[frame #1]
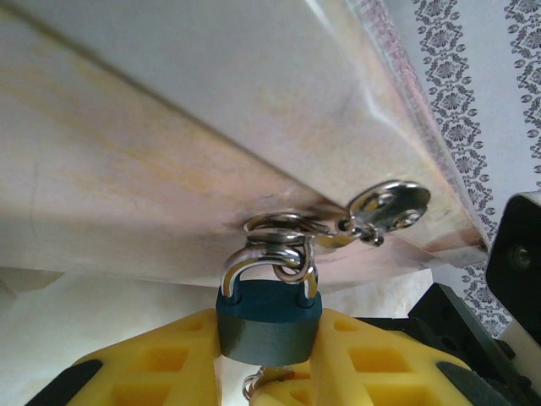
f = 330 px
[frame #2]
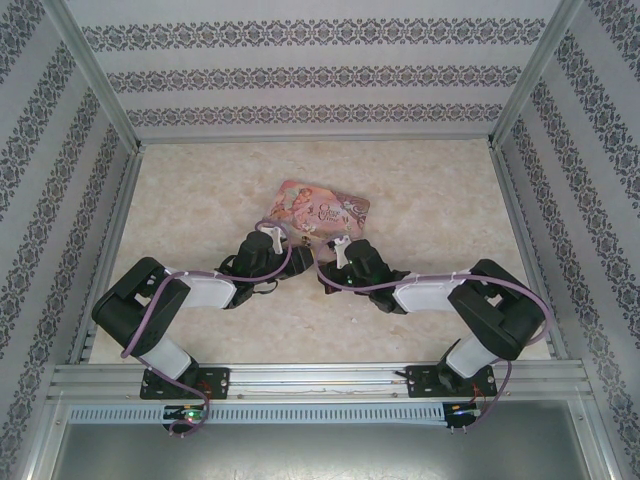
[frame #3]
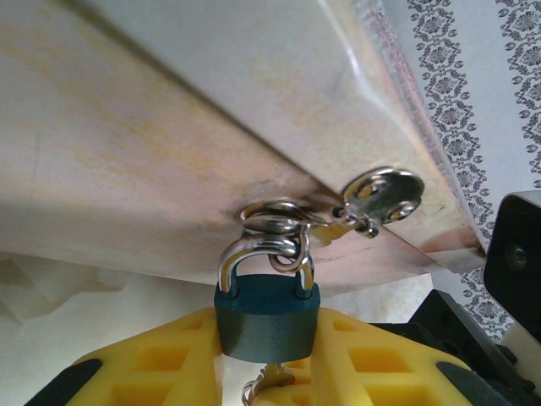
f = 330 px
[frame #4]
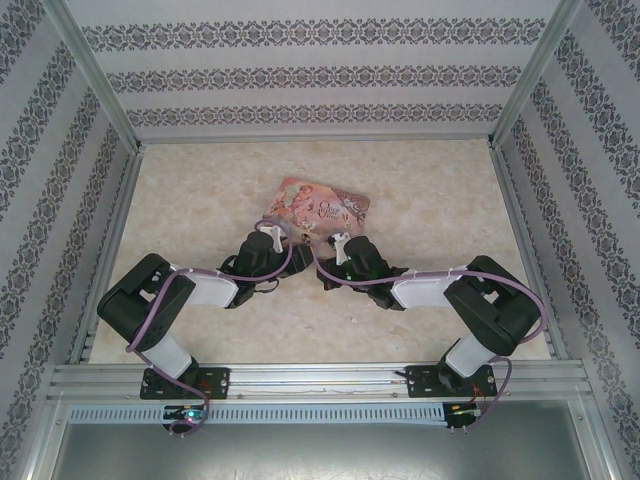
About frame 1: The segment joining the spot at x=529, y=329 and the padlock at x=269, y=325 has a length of 9.8 centimeters.
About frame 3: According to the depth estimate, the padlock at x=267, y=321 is 7.4 centimeters from the camera.
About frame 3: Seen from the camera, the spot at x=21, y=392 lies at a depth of 10.0 centimeters.
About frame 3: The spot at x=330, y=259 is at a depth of 11.5 centimeters.
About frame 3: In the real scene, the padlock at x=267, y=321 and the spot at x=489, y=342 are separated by 11.1 centimeters, point to point.
